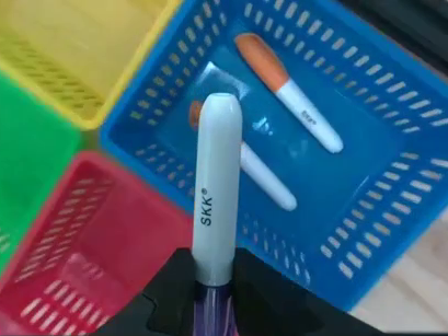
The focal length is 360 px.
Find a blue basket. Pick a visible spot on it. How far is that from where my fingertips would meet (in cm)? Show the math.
Where the fingertips would meet: pixel (212, 259), depth ≈ 10.9 cm
Blue basket: pixel (375, 190), depth ≈ 20.6 cm
Forward = object depth − fingertip depth = 20.6 − 10.9 = 9.7 cm
Right of the fingertips ≈ 10.4 cm
Down from the fingertips ≈ -2.3 cm
Total distance = √(forward² + right² + down²) = √(9.7² + 10.4² + (-2.3)²) = 14.4 cm
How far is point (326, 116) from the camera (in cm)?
21.1
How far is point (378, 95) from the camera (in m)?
0.188
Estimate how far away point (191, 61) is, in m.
0.201
